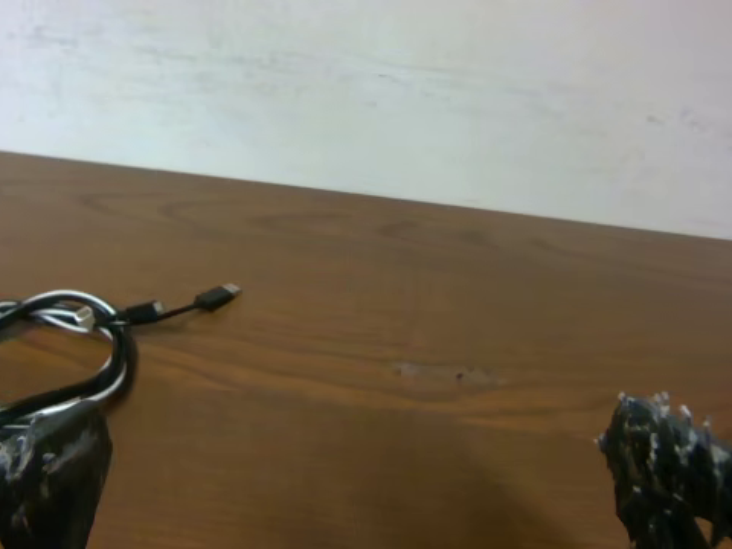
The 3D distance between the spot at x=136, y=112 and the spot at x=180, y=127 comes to 5.5 cm.
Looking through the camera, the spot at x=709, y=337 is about 42.7 cm away.
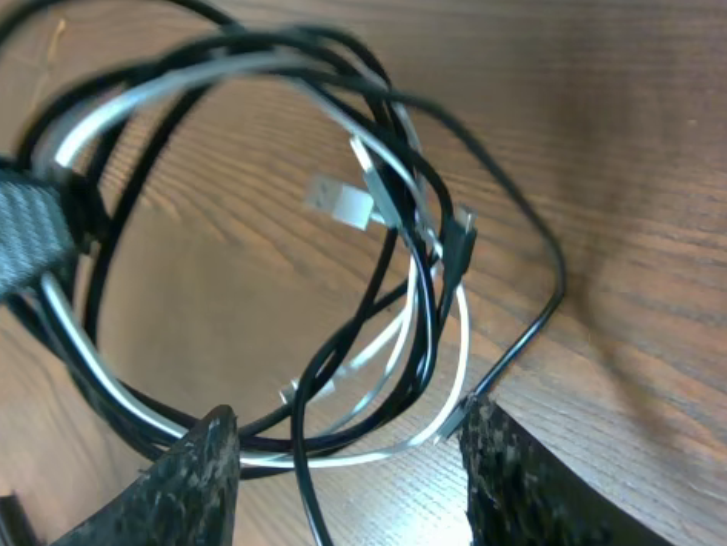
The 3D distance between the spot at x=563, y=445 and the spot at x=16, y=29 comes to 90.7 cm.
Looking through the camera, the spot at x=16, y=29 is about 72.3 cm away.
